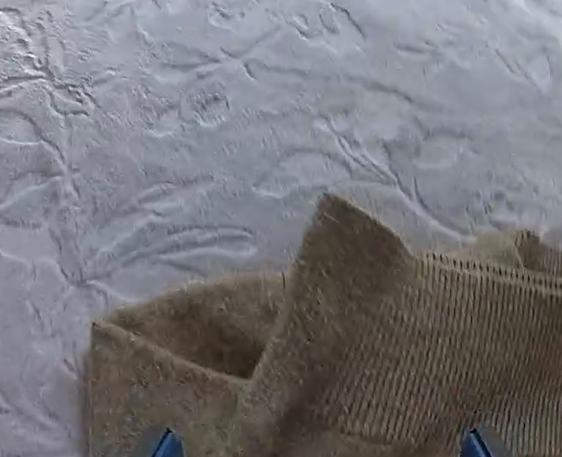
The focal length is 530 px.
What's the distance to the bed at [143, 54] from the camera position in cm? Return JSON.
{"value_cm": 24}
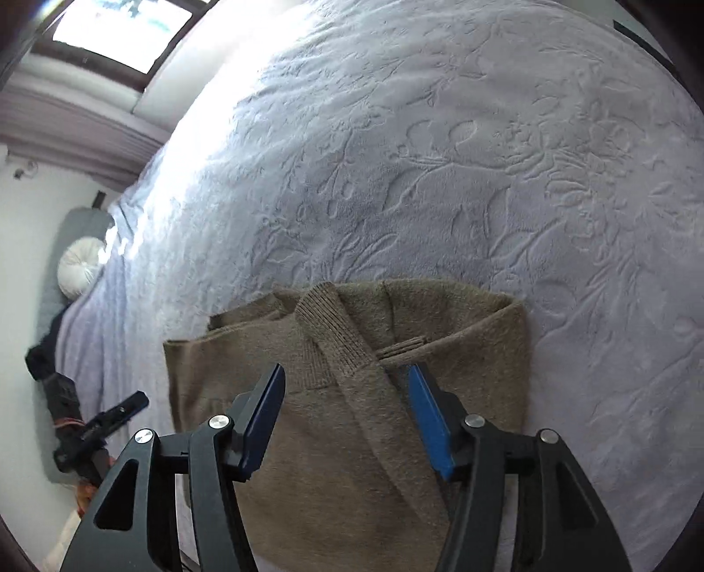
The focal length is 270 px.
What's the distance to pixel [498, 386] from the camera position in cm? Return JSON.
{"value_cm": 13}
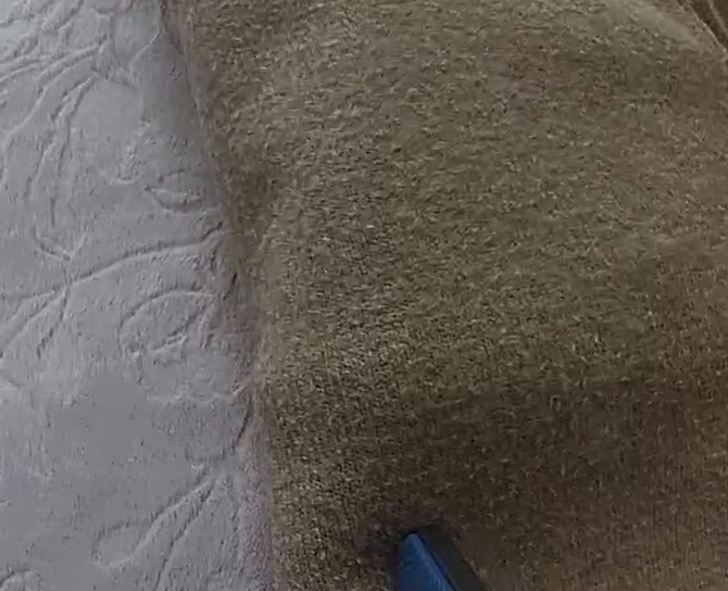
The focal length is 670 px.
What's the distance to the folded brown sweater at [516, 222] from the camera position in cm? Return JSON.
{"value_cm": 12}
